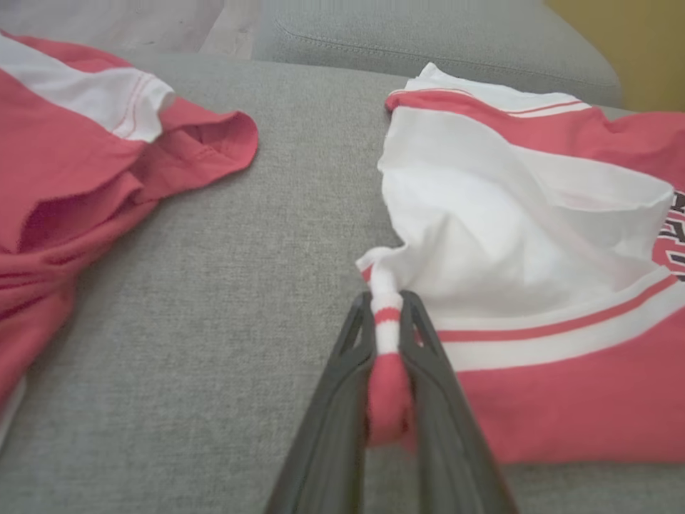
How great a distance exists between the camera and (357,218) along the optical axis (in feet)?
0.539

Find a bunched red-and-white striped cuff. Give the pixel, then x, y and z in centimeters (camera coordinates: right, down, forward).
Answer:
(387, 322), at (1.1, 1.6, 8.6)

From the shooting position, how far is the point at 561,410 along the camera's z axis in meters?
0.098

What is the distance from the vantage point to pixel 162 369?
0.383ft

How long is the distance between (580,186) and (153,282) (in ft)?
0.567

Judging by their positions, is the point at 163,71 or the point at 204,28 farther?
the point at 204,28

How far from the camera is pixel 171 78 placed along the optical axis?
0.821 feet

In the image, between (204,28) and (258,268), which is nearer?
(258,268)

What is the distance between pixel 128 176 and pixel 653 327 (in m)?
0.207

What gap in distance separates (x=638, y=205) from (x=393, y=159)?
0.324 feet

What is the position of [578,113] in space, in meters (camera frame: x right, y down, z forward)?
(0.172, -0.106, 0.238)

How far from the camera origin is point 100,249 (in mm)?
135

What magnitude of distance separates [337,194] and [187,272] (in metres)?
0.075

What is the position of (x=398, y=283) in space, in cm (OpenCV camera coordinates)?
(1.7, 0.8, 10.6)

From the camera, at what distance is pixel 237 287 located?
137 mm

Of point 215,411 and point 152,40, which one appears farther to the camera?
point 152,40

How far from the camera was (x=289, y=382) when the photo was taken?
0.116 m

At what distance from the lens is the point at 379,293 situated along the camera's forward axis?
3.72 inches
